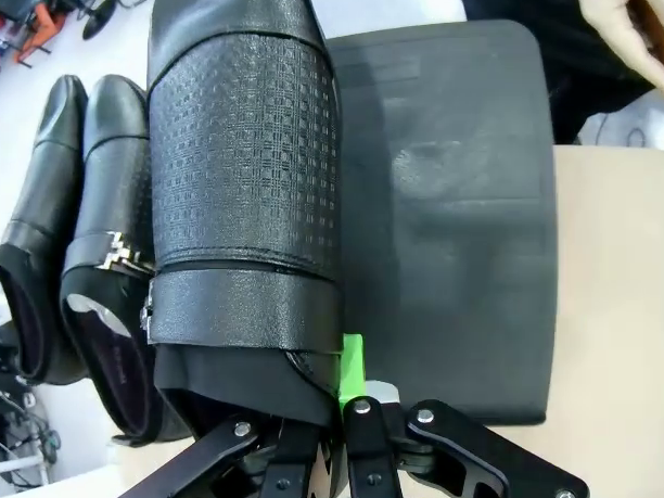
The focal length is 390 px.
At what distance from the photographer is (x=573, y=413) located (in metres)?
0.261

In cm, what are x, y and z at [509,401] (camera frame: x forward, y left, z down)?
(22.6, -11.6, 10.0)

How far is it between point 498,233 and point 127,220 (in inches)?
8.80

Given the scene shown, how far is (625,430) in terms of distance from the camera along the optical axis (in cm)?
24.1

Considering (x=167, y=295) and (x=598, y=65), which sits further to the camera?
(x=598, y=65)

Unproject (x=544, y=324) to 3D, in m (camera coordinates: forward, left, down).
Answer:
(0.214, -0.130, 0.046)

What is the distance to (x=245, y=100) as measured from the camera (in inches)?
4.27

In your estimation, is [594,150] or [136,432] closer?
[136,432]

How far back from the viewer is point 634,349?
249 mm

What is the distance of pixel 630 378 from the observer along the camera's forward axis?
247 millimetres

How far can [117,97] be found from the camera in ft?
0.832

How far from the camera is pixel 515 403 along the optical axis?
0.224 metres

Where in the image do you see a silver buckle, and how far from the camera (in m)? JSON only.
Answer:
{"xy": [119, 251], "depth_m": 0.207}

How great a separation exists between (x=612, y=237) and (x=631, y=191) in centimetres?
4.6

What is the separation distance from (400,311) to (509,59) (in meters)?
0.170

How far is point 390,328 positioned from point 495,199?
0.104 meters

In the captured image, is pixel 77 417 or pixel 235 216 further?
pixel 77 417

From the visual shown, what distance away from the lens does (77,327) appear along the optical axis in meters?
0.227
